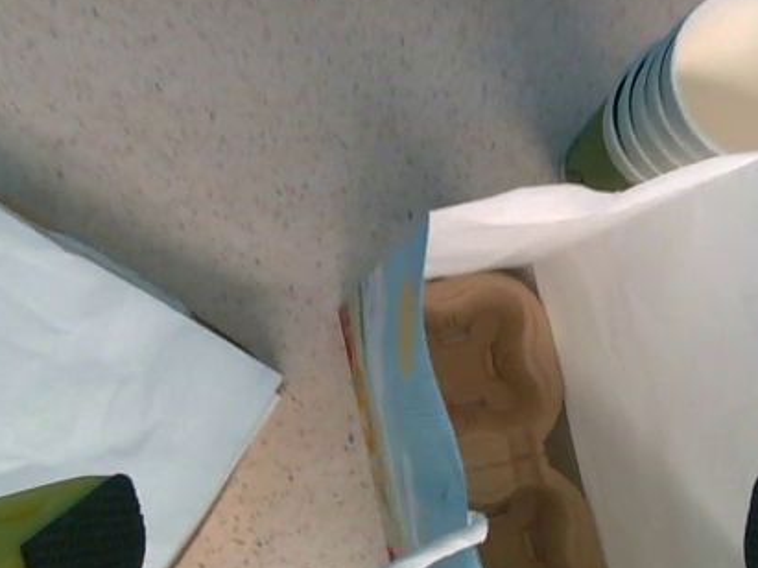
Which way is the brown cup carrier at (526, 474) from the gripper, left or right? Right.
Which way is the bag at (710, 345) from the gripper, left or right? Right.
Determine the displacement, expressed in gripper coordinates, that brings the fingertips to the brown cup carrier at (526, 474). 4.7 cm right; 22.3 cm down; 23.6 cm forward.
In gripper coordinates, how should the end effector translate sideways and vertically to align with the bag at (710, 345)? 10.2 cm right; 8.4 cm down.
